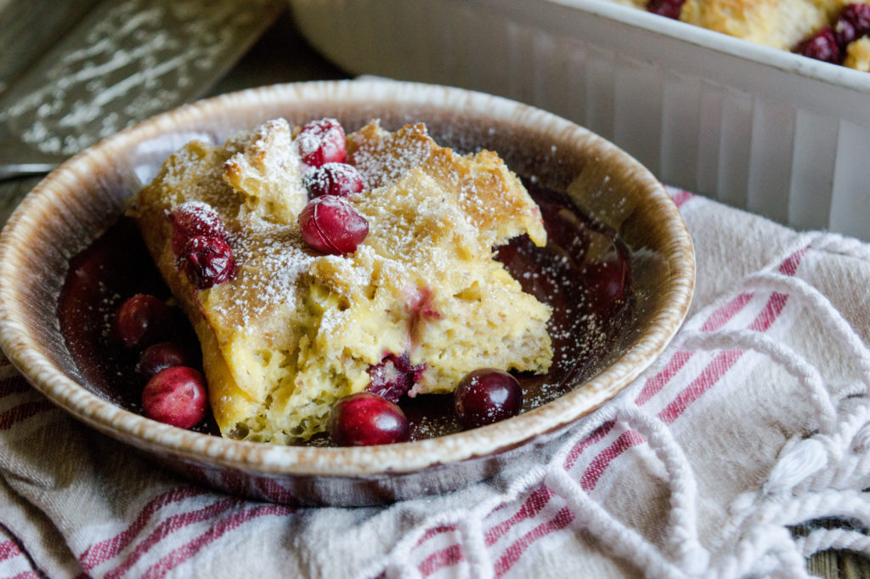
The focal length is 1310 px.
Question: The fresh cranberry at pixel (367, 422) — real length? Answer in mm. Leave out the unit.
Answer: 17

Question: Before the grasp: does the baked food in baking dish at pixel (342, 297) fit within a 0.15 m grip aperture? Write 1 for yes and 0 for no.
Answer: 1

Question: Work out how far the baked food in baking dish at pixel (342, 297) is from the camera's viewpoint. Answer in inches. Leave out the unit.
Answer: 11.5

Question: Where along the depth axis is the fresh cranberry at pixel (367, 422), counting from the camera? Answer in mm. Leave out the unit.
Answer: 280

